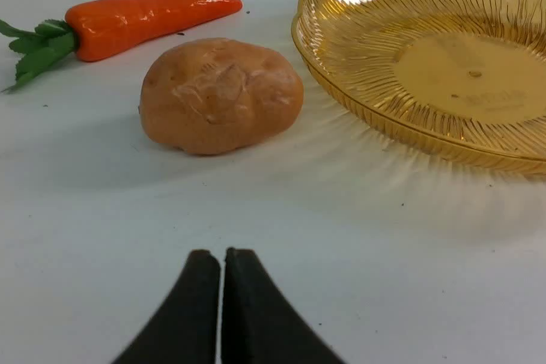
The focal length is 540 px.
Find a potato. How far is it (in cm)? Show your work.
Position in the image: (221, 95)
Edges: (140, 96), (303, 96)
Apparent size = 303 - 140 = 163 px
Actual size: about 9.1 cm
Depth = focal length * actual size / apparent size = 540 * 9.1 / 163 = 30.1 cm
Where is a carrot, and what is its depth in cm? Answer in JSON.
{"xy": [149, 18], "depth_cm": 40.5}
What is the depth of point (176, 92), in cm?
28.4
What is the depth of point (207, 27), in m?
0.436
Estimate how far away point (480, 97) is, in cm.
35.1
